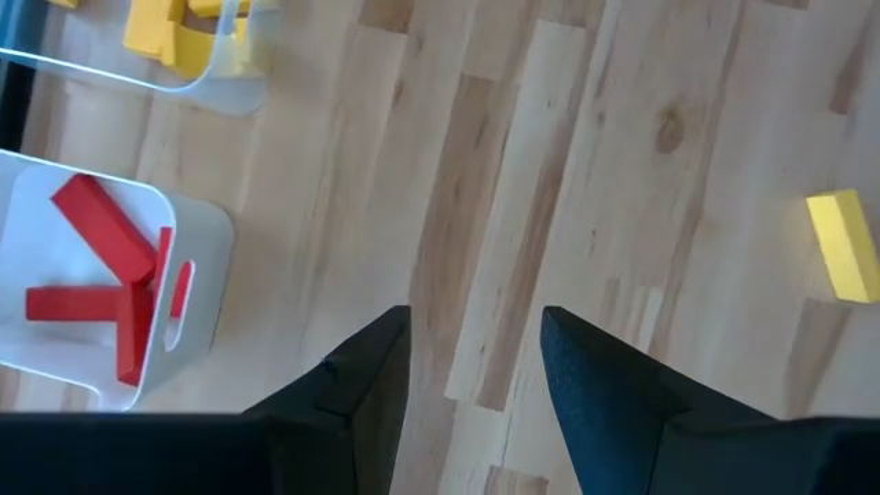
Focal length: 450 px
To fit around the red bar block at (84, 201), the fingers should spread 3.1 cm.
